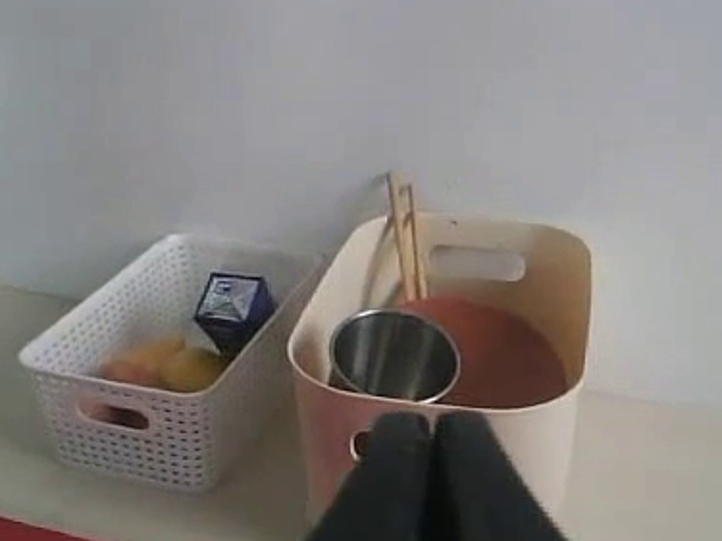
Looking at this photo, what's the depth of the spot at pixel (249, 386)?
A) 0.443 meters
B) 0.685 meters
B)

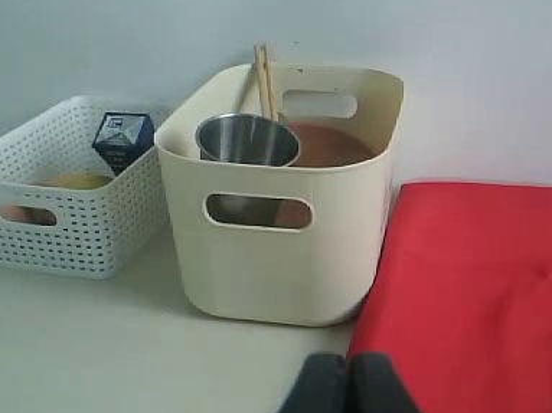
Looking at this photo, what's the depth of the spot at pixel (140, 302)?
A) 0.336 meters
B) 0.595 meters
B)

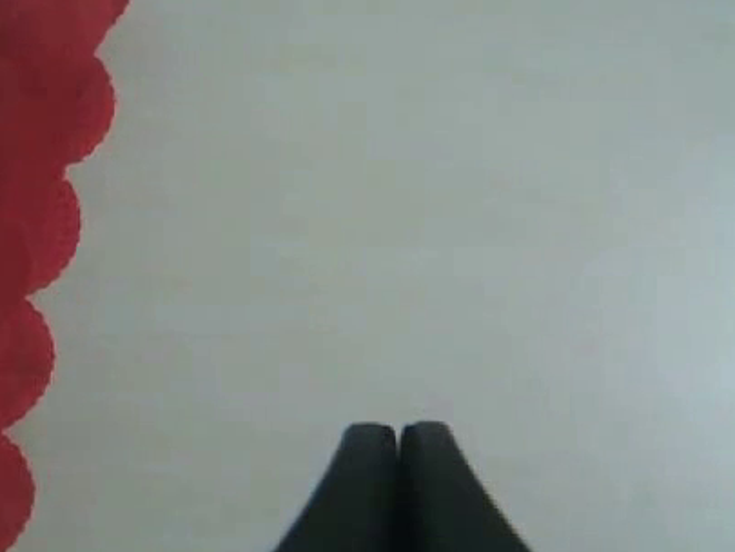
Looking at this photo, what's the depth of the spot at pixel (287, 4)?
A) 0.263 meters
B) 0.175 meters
A)

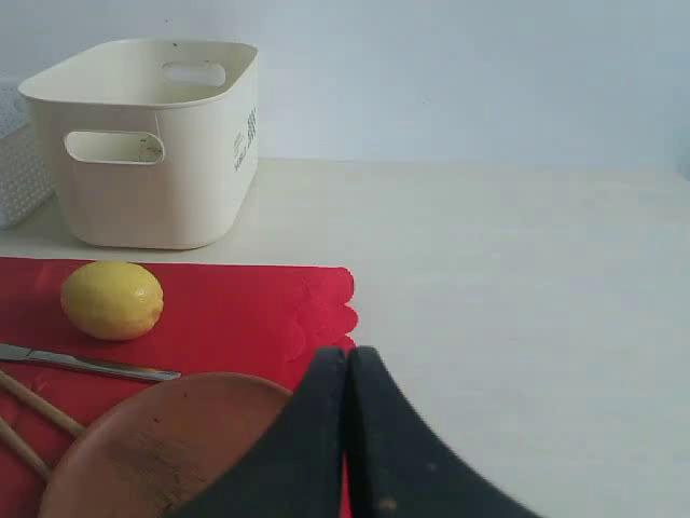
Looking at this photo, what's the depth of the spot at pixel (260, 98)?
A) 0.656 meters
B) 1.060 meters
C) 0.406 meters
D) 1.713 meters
A)

